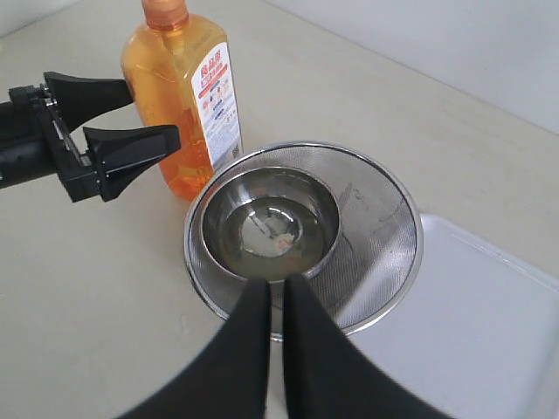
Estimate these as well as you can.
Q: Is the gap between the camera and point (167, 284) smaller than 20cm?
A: no
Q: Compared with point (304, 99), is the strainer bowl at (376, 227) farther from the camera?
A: no
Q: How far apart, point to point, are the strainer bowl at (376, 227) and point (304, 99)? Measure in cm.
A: The estimated distance from point (304, 99) to the strainer bowl at (376, 227) is 24.6cm.
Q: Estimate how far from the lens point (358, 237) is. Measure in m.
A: Point (358, 237) appears at a camera distance of 0.464m.
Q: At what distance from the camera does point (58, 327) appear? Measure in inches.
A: In this image, the depth of point (58, 327) is roughly 16.5in.
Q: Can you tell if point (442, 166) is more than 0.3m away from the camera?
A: yes
